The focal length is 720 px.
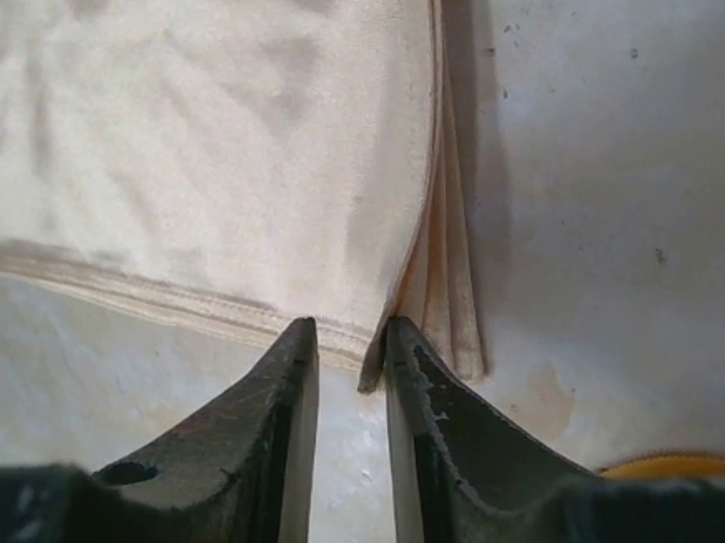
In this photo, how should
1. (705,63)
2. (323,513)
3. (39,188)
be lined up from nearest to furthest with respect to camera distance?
1. (705,63)
2. (323,513)
3. (39,188)

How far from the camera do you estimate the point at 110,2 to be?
194 mm

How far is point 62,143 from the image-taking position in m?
0.237

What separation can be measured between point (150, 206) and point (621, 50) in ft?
0.486

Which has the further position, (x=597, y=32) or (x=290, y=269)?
(x=290, y=269)

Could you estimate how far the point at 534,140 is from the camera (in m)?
0.135

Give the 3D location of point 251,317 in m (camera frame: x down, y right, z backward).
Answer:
(0.013, -0.032, -0.208)

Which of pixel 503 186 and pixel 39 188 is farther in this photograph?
pixel 39 188

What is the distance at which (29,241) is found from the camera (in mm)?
278

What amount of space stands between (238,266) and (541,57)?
10.8cm

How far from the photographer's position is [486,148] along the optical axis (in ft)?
0.467

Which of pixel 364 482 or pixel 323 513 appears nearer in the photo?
pixel 364 482

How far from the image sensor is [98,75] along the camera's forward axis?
8.28 inches

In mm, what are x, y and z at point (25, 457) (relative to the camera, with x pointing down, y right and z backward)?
(100, -182, -395)

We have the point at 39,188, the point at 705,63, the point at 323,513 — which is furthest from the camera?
the point at 39,188

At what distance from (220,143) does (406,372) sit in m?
0.101

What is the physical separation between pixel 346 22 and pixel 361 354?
0.083 metres

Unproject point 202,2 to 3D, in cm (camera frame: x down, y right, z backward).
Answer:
(-6.6, -3.9, -17.2)

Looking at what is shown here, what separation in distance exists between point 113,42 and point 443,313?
12.1 centimetres

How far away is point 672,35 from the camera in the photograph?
11.3cm

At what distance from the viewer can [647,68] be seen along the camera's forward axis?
117mm

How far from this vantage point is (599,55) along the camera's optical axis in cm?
12.1

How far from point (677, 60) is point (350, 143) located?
0.236 ft
